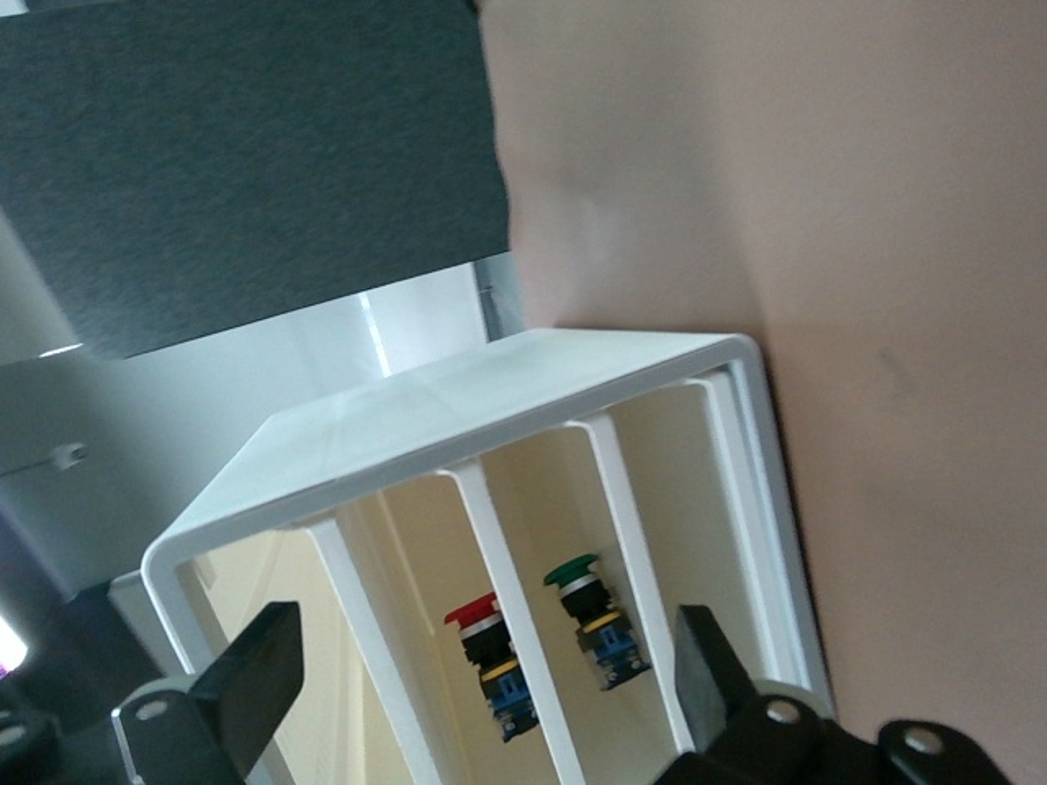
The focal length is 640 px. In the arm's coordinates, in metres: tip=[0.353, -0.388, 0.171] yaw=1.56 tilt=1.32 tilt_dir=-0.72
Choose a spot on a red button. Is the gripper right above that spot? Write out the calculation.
Red button: at (488, 643)
Spot straight below the gripper: (1004, 424)
Offset right in the image ≈ -0.063 m
Offset up in the image ≈ -0.213 m
Image right, in the arm's axes = (cos(yaw), sin(yaw)) = (cos(1.56), sin(1.56)) = (0.011, 1.000)
Image up, in the arm's axes = (-sin(yaw), cos(yaw)) = (-1.000, 0.011)
Move = offset right × image right + offset up × image up = -0.063 × (0.011, 1.000) + (-0.213) × (-1.000, 0.011) = (0.212, -0.065) m
Goal = tip + move = (0.353, -0.388) + (0.212, -0.065) = (0.565, -0.453) m
Length of the move = √(0.212² + (-0.065)²) = 0.222 m
Lined up (within 0.02 m)? 0.222 ≥ 0.02, so no
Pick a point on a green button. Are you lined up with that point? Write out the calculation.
Green button: at (589, 619)
Spot straight below the gripper: (1004, 424)
Offset right in the image ≈ -0.057 m
Offset up in the image ≈ -0.224 m
Image right, in the arm's axes = (cos(yaw), sin(yaw)) = (cos(1.56), sin(1.56)) = (0.011, 1.000)
Image up, in the arm's axes = (-sin(yaw), cos(yaw)) = (-1.000, 0.011)
Move = offset right × image right + offset up × image up = -0.057 × (0.011, 1.000) + (-0.224) × (-1.000, 0.011) = (0.223, -0.059) m
Goal = tip + move = (0.353, -0.388) + (0.223, -0.059) = (0.576, -0.447) m
Length of the move = √(0.223² + (-0.059)²) = 0.231 m
Lined up (within 0.02 m)? 0.231 ≥ 0.02, so no
